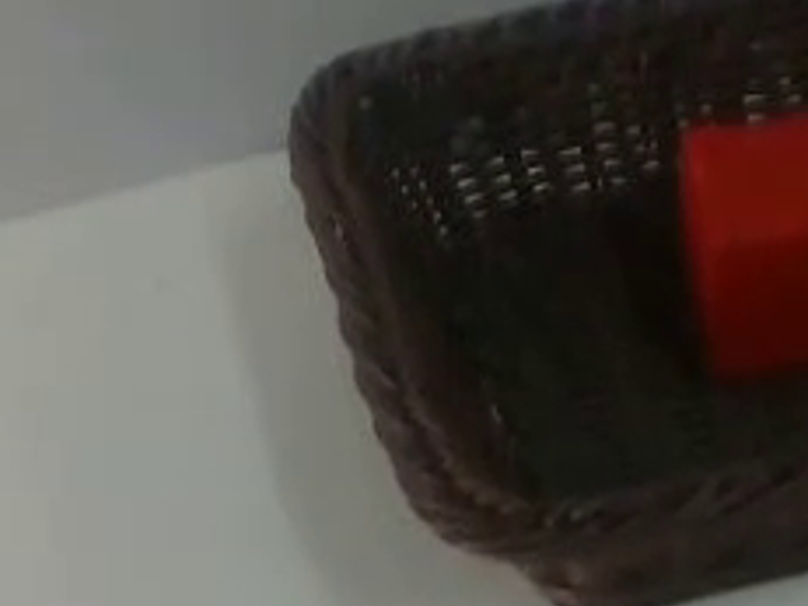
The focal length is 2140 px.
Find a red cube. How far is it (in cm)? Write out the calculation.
Location: (785, 211)
Edge pixels: (775, 121), (806, 364)
Apparent span = √((806 − 775)² + (364 − 121)²) = 245 px
True span ≈ 6.6 cm
Distance from the camera = focal length × true span / apparent span = 2140 × 6.6 / 245 = 57.6 cm
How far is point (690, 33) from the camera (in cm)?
62.1
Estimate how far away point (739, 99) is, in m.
0.638
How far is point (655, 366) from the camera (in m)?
0.607
